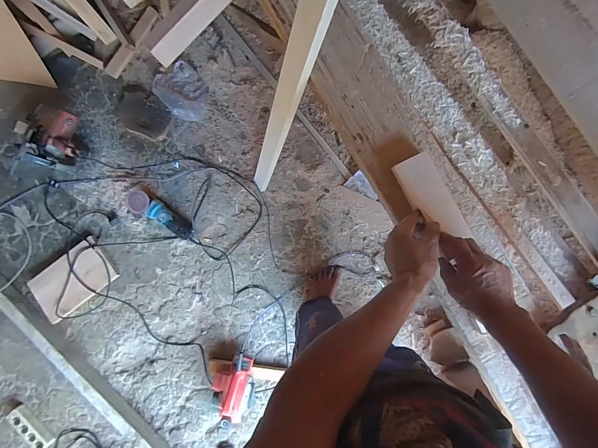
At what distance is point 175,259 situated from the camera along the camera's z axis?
1.285m

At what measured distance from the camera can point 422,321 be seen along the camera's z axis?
119.4 cm

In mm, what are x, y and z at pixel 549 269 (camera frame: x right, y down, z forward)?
(516, 94, 641)

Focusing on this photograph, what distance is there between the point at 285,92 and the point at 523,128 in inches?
20.47

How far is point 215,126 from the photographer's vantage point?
132.0 centimetres

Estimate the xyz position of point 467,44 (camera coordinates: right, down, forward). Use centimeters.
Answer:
(37.0, -39.3, 68.2)

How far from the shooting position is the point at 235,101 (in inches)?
52.16

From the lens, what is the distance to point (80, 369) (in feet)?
4.019

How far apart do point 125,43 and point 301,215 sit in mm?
1058

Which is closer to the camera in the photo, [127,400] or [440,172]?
[440,172]

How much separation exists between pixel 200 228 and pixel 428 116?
949mm

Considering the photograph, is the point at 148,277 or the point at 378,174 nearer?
the point at 378,174

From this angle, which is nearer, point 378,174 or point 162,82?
point 378,174

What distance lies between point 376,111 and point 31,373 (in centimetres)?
162.8

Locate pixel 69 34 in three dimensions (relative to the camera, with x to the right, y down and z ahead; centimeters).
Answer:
(-96.9, -80.0, 131.6)

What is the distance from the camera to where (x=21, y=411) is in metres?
1.217

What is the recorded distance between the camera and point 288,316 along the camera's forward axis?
1.247 metres

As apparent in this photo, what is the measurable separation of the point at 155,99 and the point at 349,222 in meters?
0.959

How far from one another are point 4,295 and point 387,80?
1.549 meters

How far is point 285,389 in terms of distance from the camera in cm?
32.0

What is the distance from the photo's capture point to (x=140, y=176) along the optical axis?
1.298 meters
